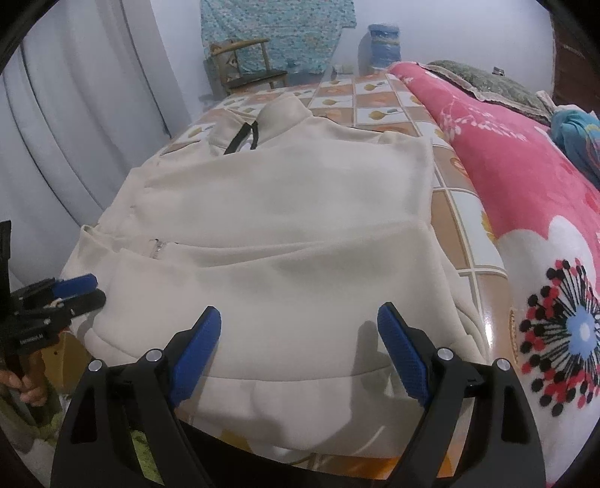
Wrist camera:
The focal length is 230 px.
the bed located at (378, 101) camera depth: 40 centimetres
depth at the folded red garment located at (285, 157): no folded red garment in this image
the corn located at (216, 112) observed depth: not visible
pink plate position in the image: no pink plate in view
